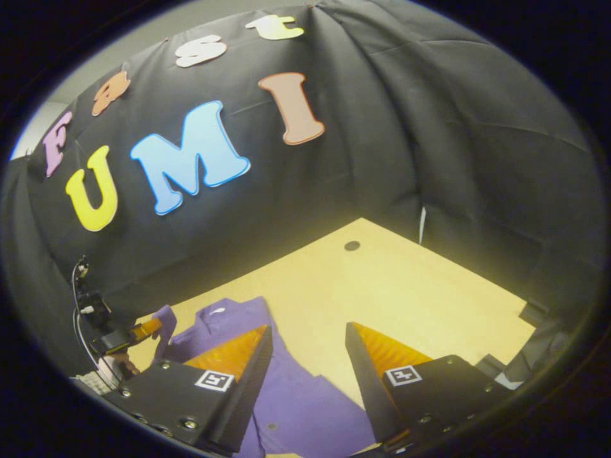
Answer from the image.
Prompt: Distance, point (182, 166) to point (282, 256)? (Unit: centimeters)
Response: 50.0 cm

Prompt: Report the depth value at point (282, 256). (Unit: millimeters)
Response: 750 mm

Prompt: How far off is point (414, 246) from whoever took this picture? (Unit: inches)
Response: 21.4 in

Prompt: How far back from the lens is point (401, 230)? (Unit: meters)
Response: 0.829 m

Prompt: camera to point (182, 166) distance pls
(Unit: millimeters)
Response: 525 mm

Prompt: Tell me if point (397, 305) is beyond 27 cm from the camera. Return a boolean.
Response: true

